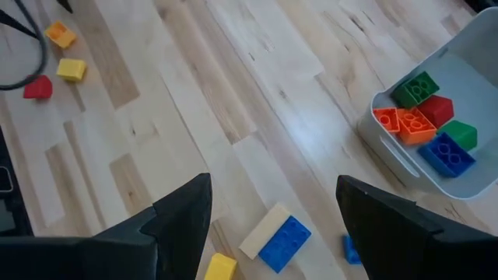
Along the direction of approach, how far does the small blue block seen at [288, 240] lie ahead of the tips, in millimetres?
About 151 mm.
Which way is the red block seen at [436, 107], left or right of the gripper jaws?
Right, judging by the image.
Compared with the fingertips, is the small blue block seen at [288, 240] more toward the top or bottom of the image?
The small blue block seen at [288, 240] is closer to the bottom edge than the fingertips.
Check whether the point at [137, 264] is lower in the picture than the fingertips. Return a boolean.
True.
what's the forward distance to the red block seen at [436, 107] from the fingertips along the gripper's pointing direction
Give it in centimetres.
22.1 cm from the fingertips.
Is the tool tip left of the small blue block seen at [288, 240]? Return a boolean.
True
